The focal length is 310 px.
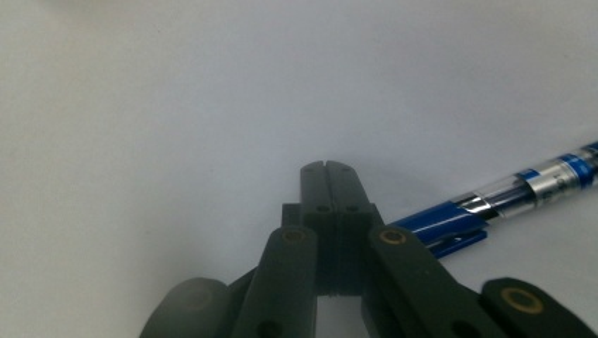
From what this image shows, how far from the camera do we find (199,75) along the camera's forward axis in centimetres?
13.8

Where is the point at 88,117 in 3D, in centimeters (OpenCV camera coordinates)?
(-10.1, -2.4, 14.6)

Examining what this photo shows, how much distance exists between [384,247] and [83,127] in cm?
15.0

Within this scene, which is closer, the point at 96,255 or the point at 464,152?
the point at 464,152

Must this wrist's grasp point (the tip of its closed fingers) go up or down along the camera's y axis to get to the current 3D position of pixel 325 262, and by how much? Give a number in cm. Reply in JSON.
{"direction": "down", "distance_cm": 1.7}

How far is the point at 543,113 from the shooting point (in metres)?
0.10

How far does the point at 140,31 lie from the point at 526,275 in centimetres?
19.0

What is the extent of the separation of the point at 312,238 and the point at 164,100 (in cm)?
10.6

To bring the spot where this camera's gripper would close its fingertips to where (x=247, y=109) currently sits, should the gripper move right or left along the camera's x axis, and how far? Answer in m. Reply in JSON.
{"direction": "left", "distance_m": 0.030}

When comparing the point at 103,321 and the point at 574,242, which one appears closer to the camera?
the point at 574,242

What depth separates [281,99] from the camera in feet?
0.41

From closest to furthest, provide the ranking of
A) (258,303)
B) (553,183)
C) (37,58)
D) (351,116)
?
(258,303), (553,183), (351,116), (37,58)

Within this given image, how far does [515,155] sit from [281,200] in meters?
0.08

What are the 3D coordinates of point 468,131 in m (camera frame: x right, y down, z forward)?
(0.060, -0.013, 0.107)

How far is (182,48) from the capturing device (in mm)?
144

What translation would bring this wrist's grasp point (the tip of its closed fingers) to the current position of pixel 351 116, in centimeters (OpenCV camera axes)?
(1.2, -2.7, 0.5)

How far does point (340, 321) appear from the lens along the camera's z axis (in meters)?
0.10

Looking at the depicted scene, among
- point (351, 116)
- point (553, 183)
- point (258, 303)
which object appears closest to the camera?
point (258, 303)

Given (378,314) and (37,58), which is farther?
(37,58)

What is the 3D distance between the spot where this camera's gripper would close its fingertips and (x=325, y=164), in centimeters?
0.9

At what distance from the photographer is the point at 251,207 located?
11.7cm

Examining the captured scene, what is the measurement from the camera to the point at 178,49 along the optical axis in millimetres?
144

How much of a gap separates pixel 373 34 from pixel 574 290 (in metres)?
0.11

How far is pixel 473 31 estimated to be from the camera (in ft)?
0.38

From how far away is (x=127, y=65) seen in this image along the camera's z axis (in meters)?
0.15

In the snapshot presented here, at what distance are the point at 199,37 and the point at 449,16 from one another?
10.8 centimetres

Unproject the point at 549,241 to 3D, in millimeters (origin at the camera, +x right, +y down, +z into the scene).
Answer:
(78, 23, 94)
